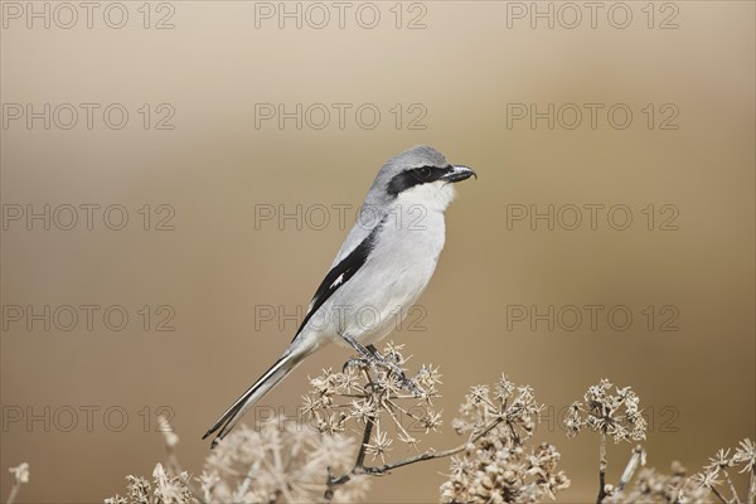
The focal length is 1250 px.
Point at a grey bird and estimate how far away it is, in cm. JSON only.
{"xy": [372, 269], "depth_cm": 74.4}
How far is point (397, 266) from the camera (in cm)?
73.6
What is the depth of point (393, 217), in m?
0.762
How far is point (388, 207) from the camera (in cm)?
77.0
